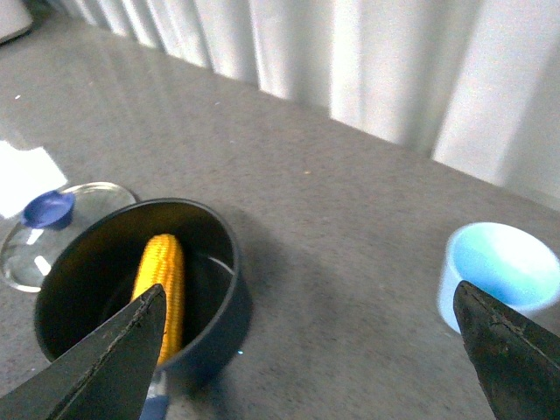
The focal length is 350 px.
* **range to the corn near 162,266 from gripper tips:** 268 mm
* **camera depth of the lid near 57,216:** 403 mm
* **lateral correction for the lid near 57,216:** Left
